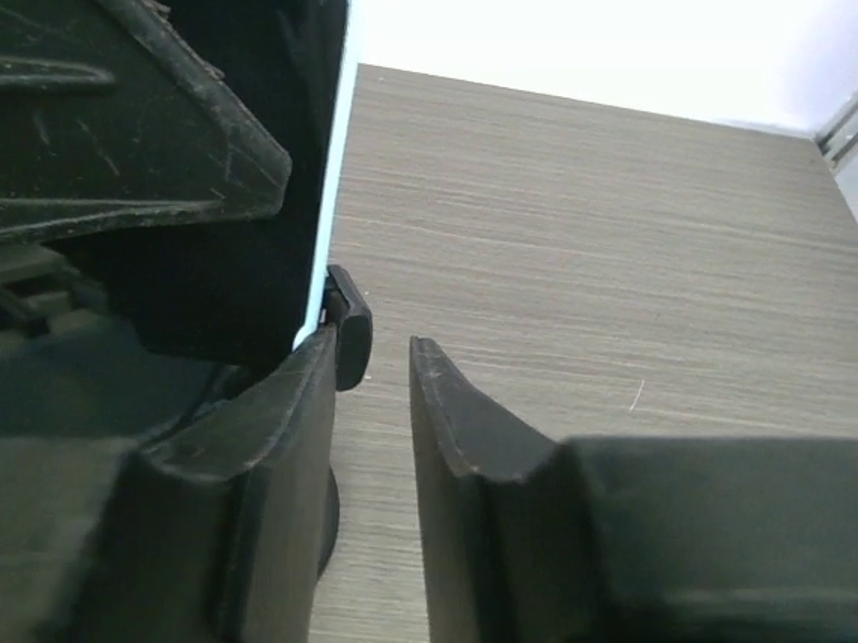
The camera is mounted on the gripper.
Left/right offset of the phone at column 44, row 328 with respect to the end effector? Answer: Roughly 6.4 centimetres left for the phone at column 44, row 328.
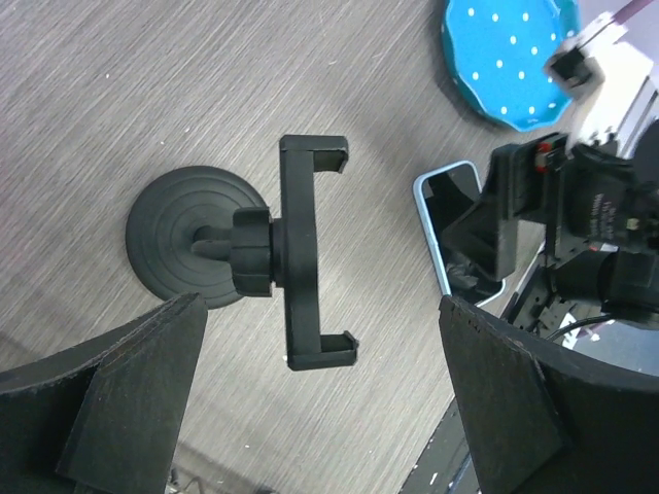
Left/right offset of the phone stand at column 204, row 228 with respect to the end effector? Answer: Roughly 9.1 centimetres left for the phone stand at column 204, row 228.
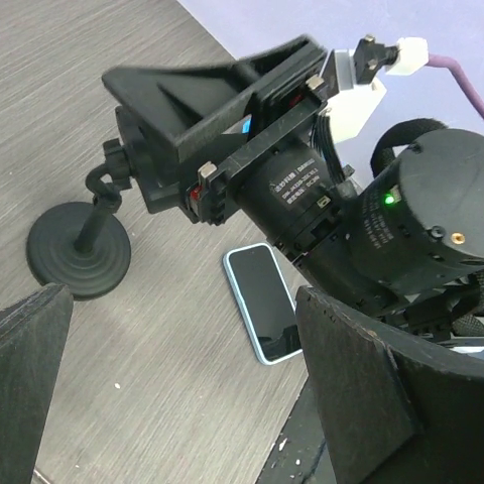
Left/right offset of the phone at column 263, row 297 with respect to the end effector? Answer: Roughly 9.8 centimetres right for the phone at column 263, row 297.
